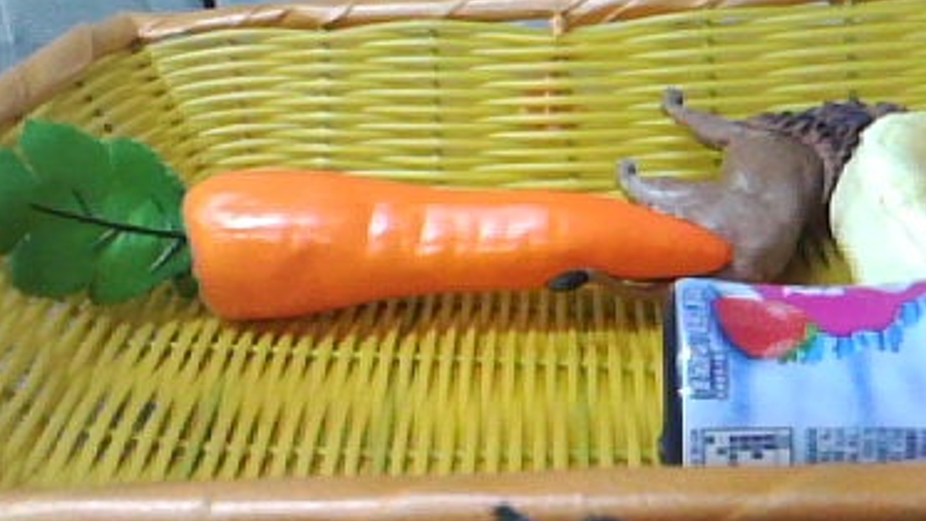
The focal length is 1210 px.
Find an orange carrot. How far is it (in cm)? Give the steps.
Pixel: (433, 239)
Opposite edges: (189, 244), (728, 244)
Size in the image = 728 - 189 = 539 px
Actual size: about 14.0 cm
Distance = focal length * actual size / size in the image = 1210 * 14.0 / 539 = 31.4 cm
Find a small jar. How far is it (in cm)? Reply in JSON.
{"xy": [890, 363], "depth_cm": 22.9}
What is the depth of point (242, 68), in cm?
40.4
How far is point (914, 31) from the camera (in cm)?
38.8
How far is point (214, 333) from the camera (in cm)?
32.5
